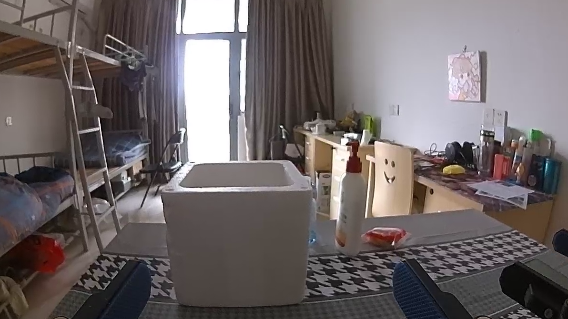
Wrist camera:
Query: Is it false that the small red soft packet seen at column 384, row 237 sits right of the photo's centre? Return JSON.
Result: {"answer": "no"}
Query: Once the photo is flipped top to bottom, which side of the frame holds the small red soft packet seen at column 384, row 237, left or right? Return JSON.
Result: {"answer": "right"}
